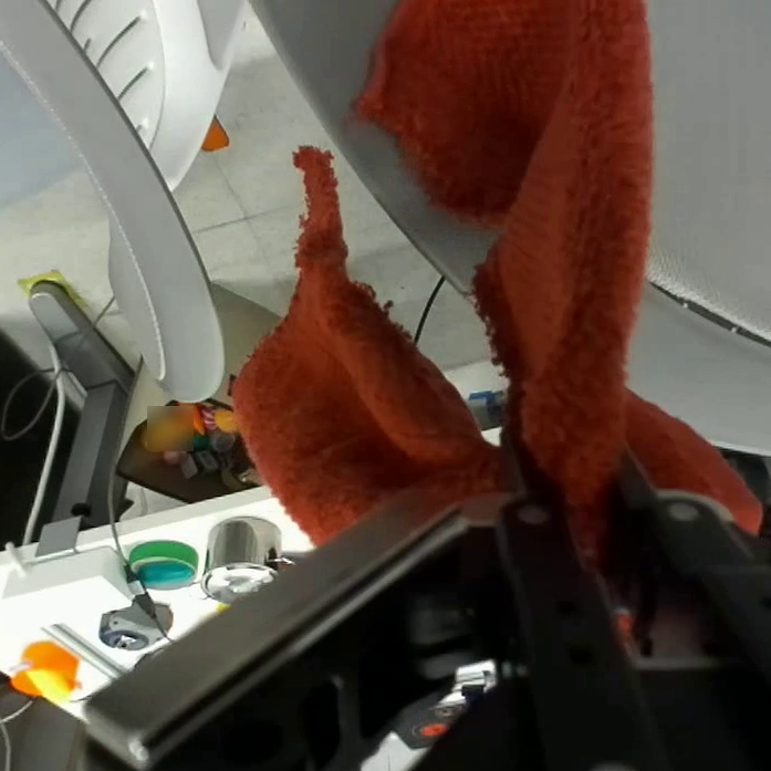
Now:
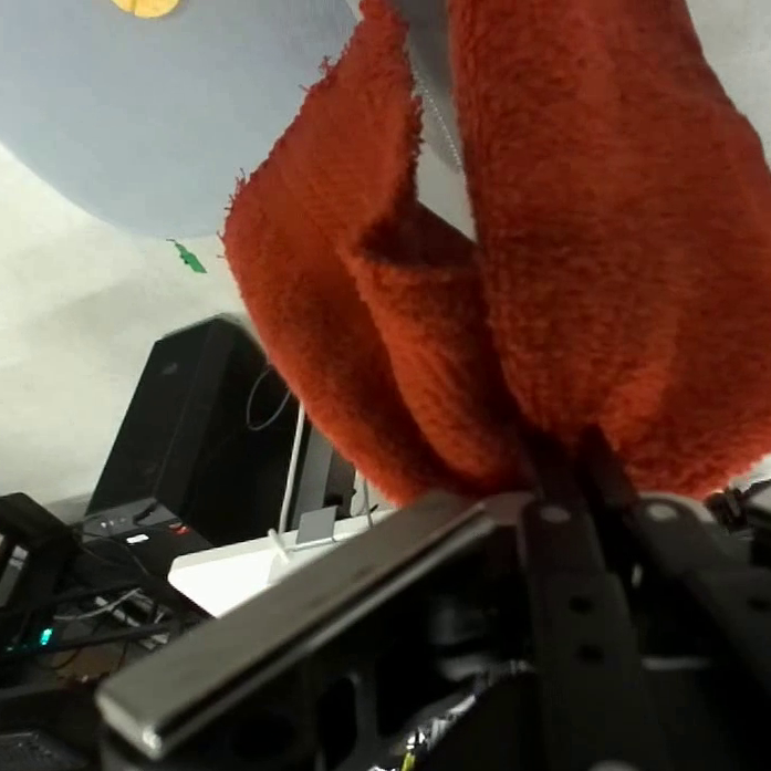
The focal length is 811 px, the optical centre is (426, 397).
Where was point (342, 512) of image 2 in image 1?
[89, 522]
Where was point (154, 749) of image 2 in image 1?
on the gripper
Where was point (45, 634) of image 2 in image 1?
out of view
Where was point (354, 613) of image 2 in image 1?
on the gripper
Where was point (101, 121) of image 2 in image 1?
out of view
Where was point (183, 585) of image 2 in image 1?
out of view
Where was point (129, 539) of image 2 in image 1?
out of view
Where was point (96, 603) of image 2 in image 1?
out of view
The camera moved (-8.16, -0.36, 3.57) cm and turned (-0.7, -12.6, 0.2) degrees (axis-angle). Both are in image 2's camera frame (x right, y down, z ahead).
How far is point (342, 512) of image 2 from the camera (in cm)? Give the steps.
Match in image 1: (89, 522)
Lens distortion: small
Corrected for the turn = (89, 522) rotated by (0.7, 12.6, -0.2) degrees = (284, 505)
Parallax in x = 284 - 342 = -58 px
Pixels from centre = 284 - 426 = -142 px
Depth = (focal length * move right - pixels from centre * move ahead) / parallax = (811 * (-8.16) - (-142) * 3.57) / (-58) = (-6617.76 - (-506.94)) / (-58) = -6110.82 / (-58) = 105.4 cm
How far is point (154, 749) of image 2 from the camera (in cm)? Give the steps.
Match in image 1: it moves with the camera, so can't triangulate
Depth ~ 8.0 cm
